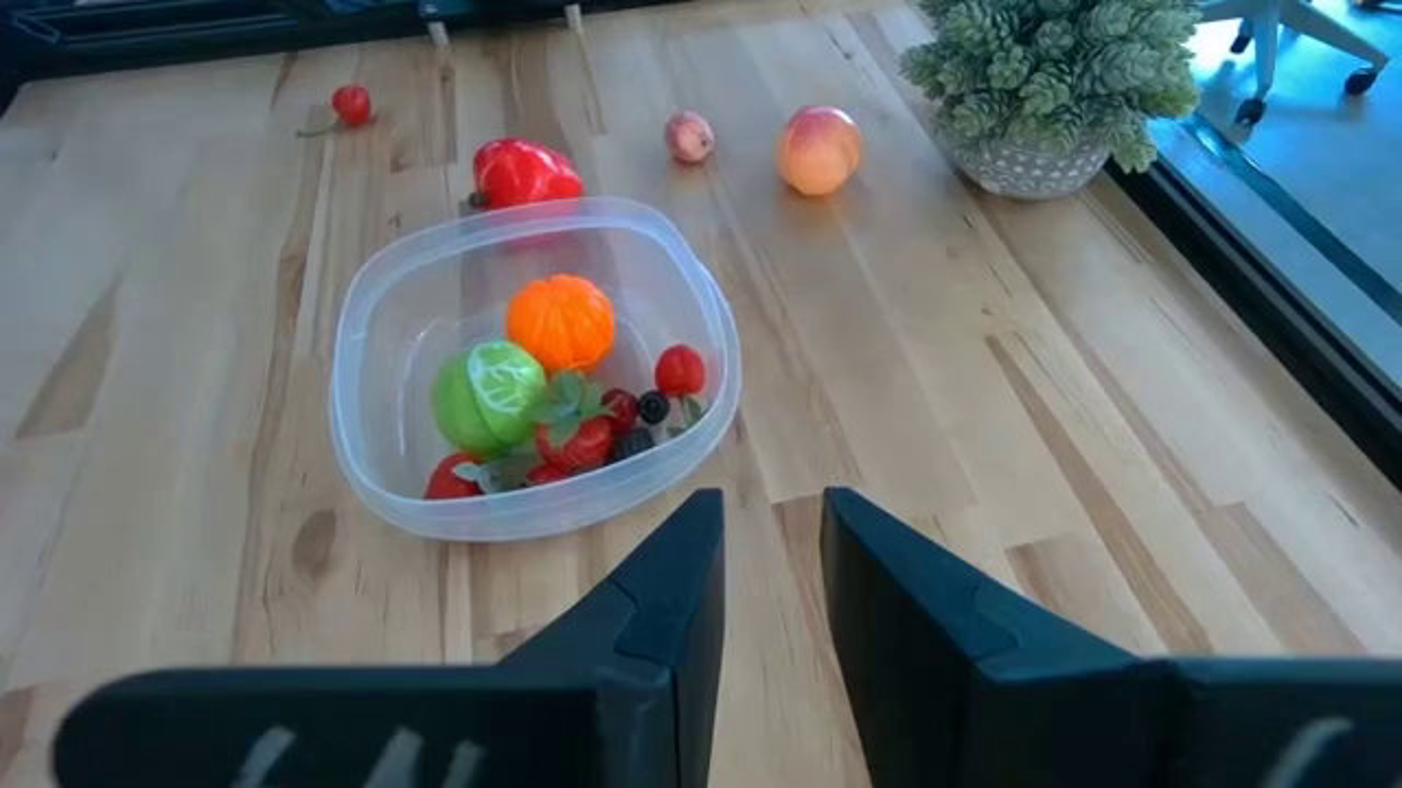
Reading the image line by line, starting at the top like a page of text, which of the light green fruit near x=489, y=386 or the smaller pink fruit near x=688, y=130 comes later?
The light green fruit
Hooking the light green fruit near x=489, y=386 and towing it leftward across the picture would take it which way, away from the centre or toward the centre?
Away from the centre
If this photo were printed on thin paper and held up to a light, would the peach-coloured fruit near x=820, y=141 look to the right or left of the light green fruit near x=489, y=386 when seen from the front?
Right
If this photo were turned upside down, which would then appear higher in it: the peach-coloured fruit near x=820, y=141 or the small red tomato near x=680, y=375?
The small red tomato
